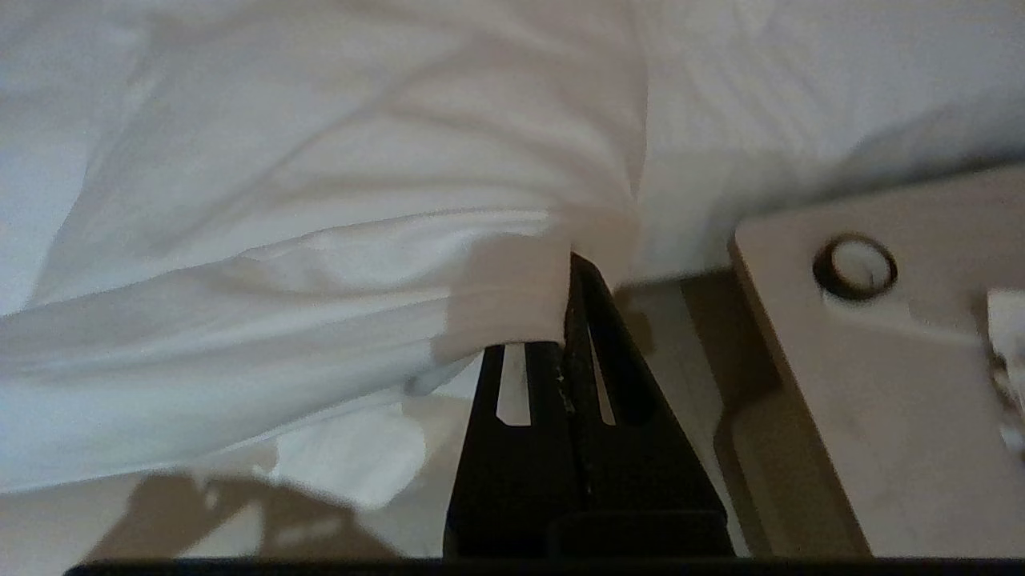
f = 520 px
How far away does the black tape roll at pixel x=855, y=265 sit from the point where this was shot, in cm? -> Close to 44.6 centimetres.
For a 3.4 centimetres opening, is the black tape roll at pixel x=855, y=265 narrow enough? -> No
